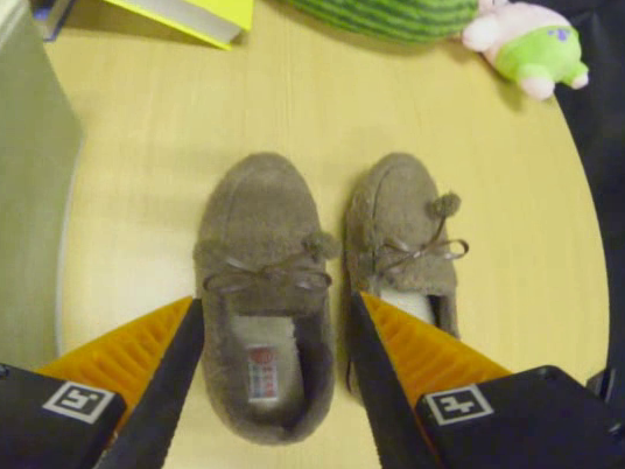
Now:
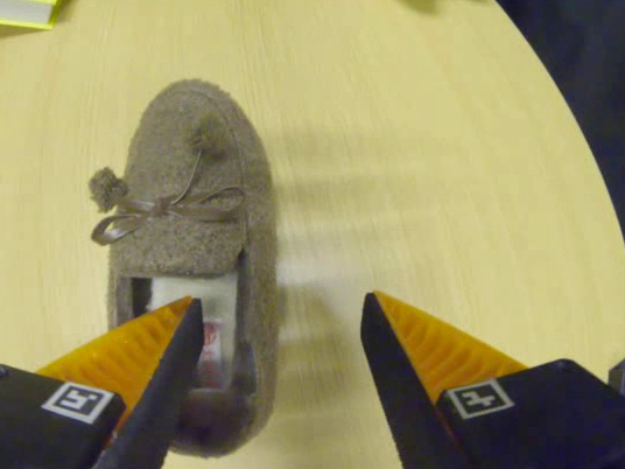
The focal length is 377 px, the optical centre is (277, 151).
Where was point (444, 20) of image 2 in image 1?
[525, 118]
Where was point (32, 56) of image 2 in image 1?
[211, 74]
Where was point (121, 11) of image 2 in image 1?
[296, 52]
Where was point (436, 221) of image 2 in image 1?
[504, 268]
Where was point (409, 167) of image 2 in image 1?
[495, 230]
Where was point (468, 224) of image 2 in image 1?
[520, 272]
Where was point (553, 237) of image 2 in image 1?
[562, 287]
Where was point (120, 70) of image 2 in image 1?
[311, 117]
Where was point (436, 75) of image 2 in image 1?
[515, 163]
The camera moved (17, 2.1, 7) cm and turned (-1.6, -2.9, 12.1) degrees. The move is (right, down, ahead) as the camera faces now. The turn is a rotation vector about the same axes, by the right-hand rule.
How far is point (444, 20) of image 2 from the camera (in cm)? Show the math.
Same point in image 1: (525, 118)
Lens distortion: too large to triangulate
Depth by eye ≈ 36.2 cm
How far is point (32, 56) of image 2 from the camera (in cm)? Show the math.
Same point in image 1: (211, 74)
Lens distortion: too large to triangulate
Depth by eye ≈ 28.5 cm
